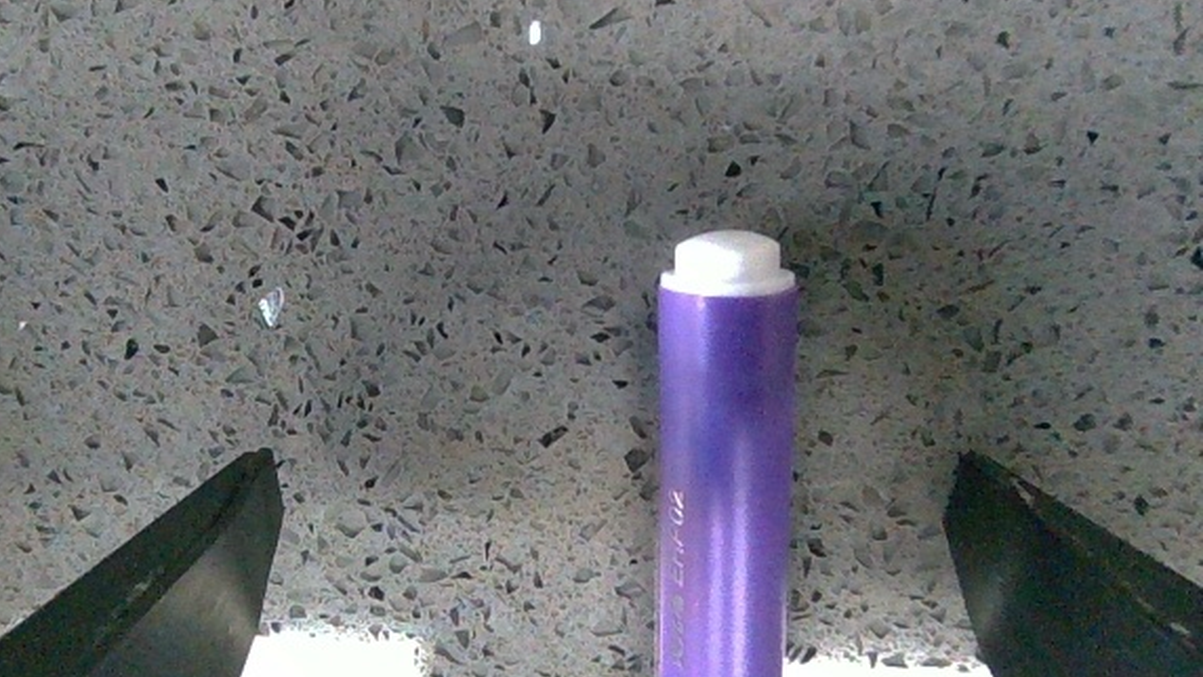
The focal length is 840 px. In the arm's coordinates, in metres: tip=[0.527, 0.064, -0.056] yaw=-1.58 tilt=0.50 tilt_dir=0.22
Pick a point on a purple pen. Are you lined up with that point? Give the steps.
Purple pen: pixel (728, 295)
Going straight down, the gripper lands at: (604, 475)
Gap right in the image ≈ 0.013 m
Gap up in the image ≈ 0.023 m
Image right, in the arm's axes = (cos(yaw), sin(yaw)) = (cos(-1.58), sin(-1.58)) = (-0.009, -1.000)
Image up, in the arm's axes = (-sin(yaw), cos(yaw)) = (1.000, -0.009)
Move = gap right × image right + gap up × image up = 0.013 × (-0.009, -1.000) + 0.023 × (1.000, -0.009) = (0.023, -0.013) m
New position = tip + move = (0.527, 0.064) + (0.023, -0.013) = (0.550, 0.051) m
Length of the move = √(0.023² + (-0.013)²) = 0.026 m
Lined up (within 0.02 m)? 0.026 ≥ 0.02, so no
